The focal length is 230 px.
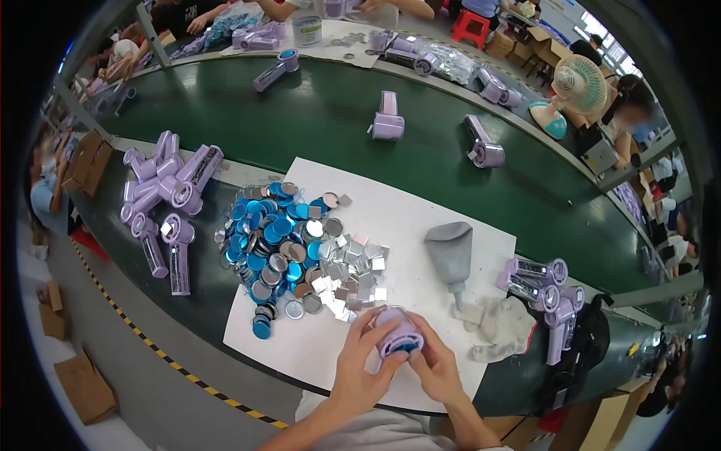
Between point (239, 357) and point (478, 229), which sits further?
point (478, 229)

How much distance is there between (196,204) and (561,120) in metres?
1.074

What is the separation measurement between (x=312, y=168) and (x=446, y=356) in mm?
377

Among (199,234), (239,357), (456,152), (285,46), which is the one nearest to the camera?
(239,357)

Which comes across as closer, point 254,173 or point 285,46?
point 254,173

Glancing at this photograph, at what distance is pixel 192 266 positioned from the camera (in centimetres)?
34.7

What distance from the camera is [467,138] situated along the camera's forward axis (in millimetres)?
487

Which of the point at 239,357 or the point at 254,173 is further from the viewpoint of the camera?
the point at 254,173

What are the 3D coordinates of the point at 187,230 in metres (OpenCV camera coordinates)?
(-0.342, -0.010, 0.335)

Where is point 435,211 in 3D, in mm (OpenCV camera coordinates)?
(122, -45, 408)

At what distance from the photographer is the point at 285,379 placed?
31.5 centimetres

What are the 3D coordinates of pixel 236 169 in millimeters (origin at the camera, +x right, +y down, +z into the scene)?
(-264, -131, 391)

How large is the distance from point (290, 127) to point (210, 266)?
0.919 metres

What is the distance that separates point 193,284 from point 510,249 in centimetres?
63.3

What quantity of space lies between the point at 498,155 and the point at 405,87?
1.049ft

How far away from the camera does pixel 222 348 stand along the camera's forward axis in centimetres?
31.4

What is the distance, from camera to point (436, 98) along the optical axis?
544 millimetres

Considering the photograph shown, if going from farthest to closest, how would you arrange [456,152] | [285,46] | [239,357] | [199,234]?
1. [285,46]
2. [456,152]
3. [199,234]
4. [239,357]

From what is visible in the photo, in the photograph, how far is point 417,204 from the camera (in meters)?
0.407

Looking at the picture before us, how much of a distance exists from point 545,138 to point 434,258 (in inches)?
23.67

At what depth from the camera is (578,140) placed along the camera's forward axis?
1.838 ft

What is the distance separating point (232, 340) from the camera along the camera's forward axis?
0.317m

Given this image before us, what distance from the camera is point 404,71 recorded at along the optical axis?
0.517 m
